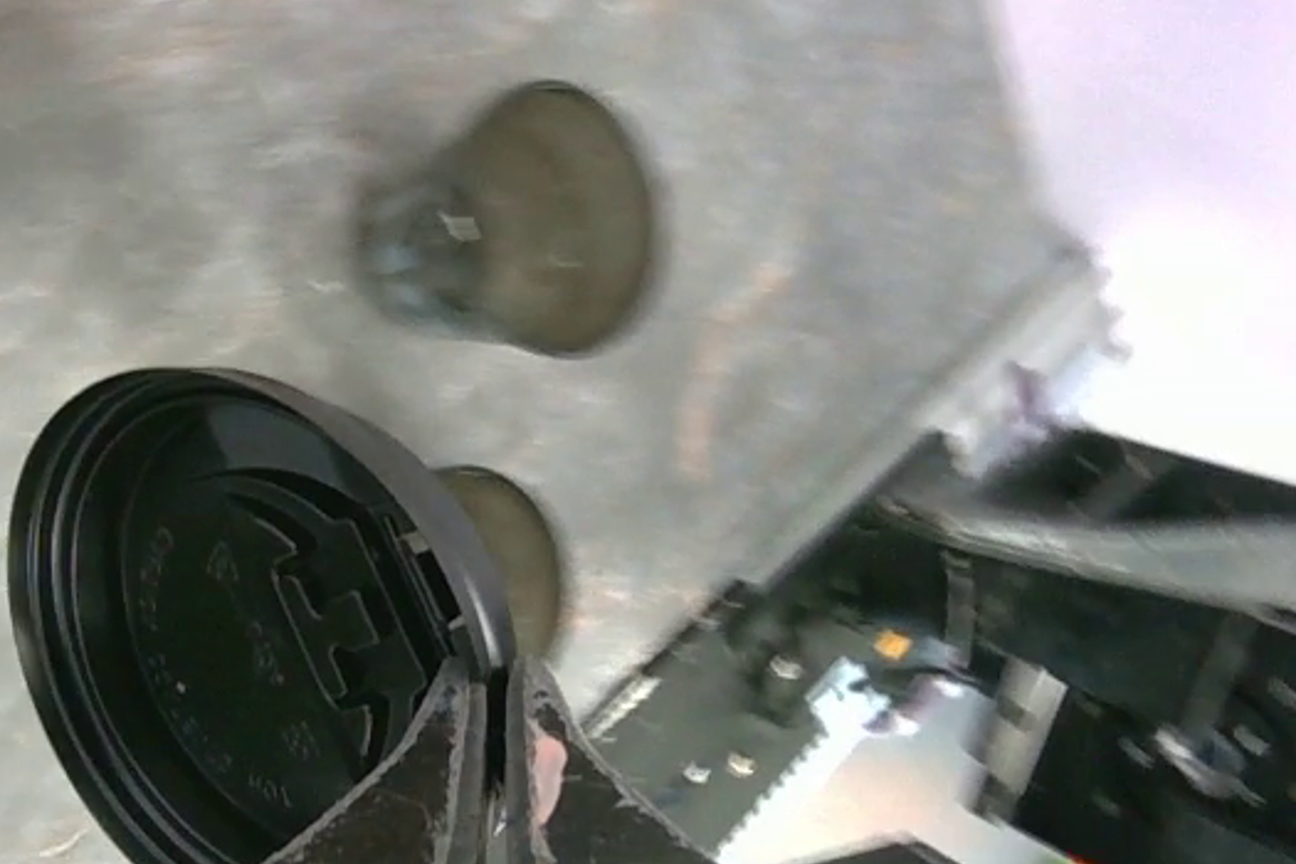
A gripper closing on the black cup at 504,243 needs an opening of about 9.5 cm.
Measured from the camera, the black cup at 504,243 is 43.0 cm away.
